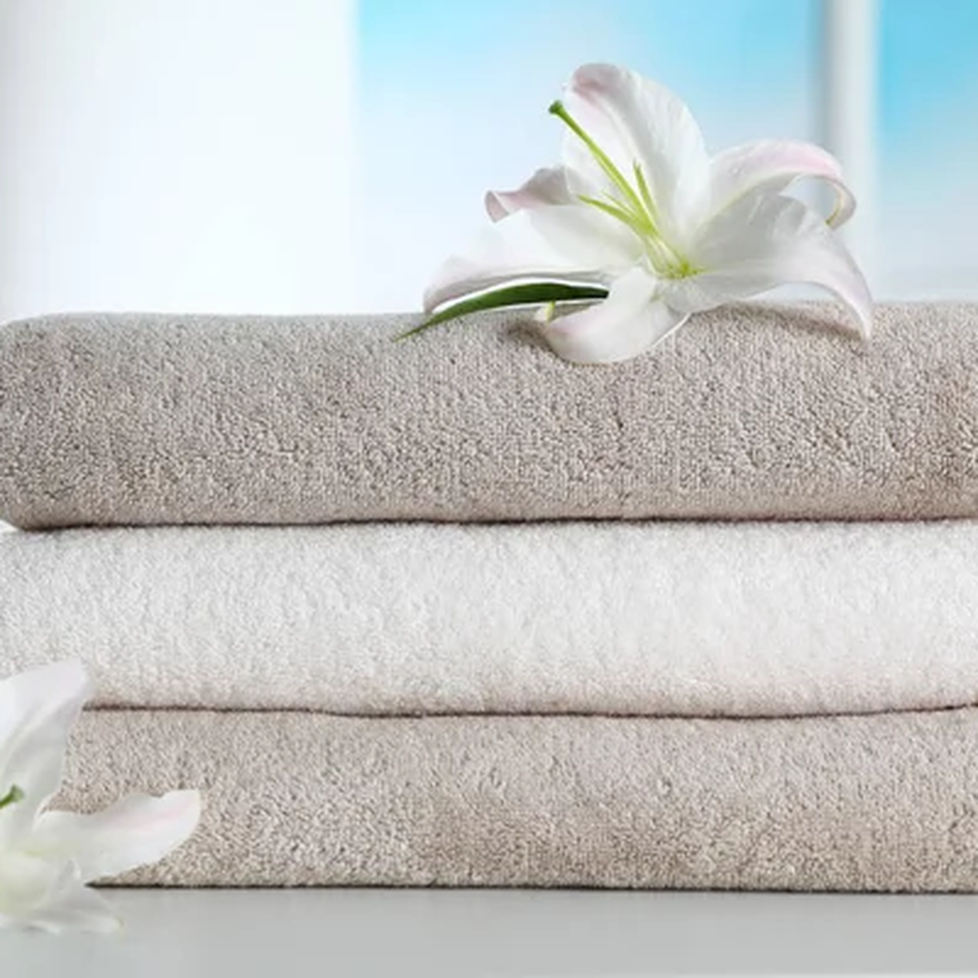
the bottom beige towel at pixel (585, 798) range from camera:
32.4in
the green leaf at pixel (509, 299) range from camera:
33.8in
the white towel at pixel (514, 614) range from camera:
32.6in
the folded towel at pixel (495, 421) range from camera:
32.6in
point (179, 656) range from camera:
32.9in
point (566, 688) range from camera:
32.9in
